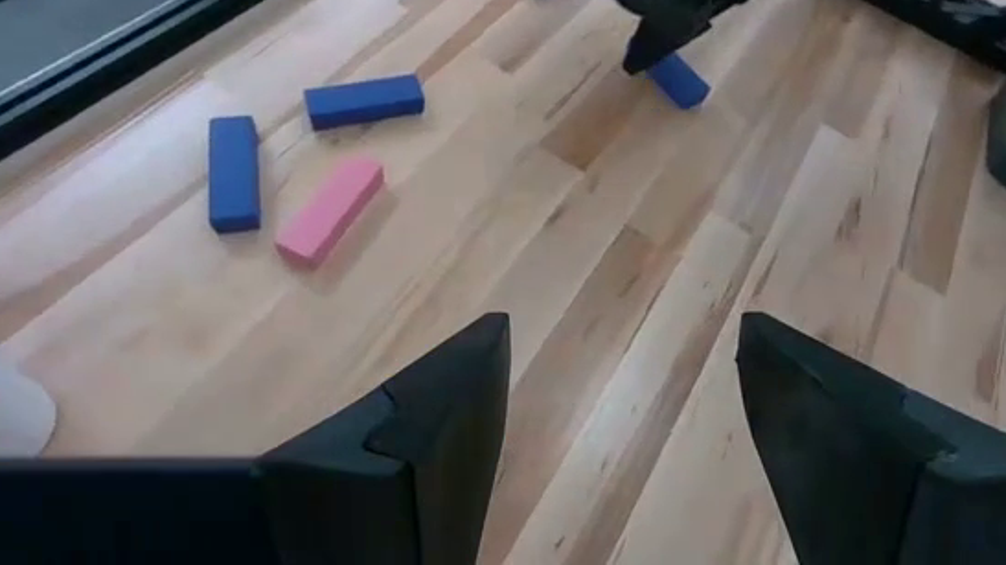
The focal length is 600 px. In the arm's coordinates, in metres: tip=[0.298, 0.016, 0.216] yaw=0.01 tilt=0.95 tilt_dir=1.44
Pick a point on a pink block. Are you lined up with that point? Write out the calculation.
Pink block: pixel (311, 232)
Spot straight below the gripper: (513, 524)
Offset right in the image: about -0.125 m
Offset up in the image: about 0.146 m
Image right, in the arm's axes = (cos(yaw), sin(yaw)) = (cos(0.01), sin(0.01)) = (1.000, 0.010)
Image up, in the arm's axes = (-sin(yaw), cos(yaw)) = (-0.010, 1.000)
Move = offset right * image right + offset up * image up = -0.125 * (1.000, 0.010) + 0.146 * (-0.010, 1.000) = (-0.126, 0.145) m
Goal = tip + move = (0.298, 0.016) + (-0.126, 0.145) = (0.172, 0.161) m
Length of the move = sqrt((-0.126)^2 + 0.145^2) = 0.192 m
Lined up (within 0.02 m)? 0.192 >= 0.02, so no
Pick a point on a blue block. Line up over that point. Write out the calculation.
Blue block: pixel (370, 102)
Spot straight below the gripper: (513, 524)
Offset right in the image: about -0.111 m
Offset up in the image: about 0.250 m
Image right, in the arm's axes = (cos(yaw), sin(yaw)) = (cos(0.01), sin(0.01)) = (1.000, 0.010)
Image up, in the arm's axes = (-sin(yaw), cos(yaw)) = (-0.010, 1.000)
Move = offset right * image right + offset up * image up = -0.111 * (1.000, 0.010) + 0.250 * (-0.010, 1.000) = (-0.114, 0.249) m
Goal = tip + move = (0.298, 0.016) + (-0.114, 0.249) = (0.184, 0.265) m
Length of the move = sqrt((-0.114)^2 + 0.249^2) = 0.274 m
Lined up already (within 0.02 m)? 0.274 >= 0.02, so no
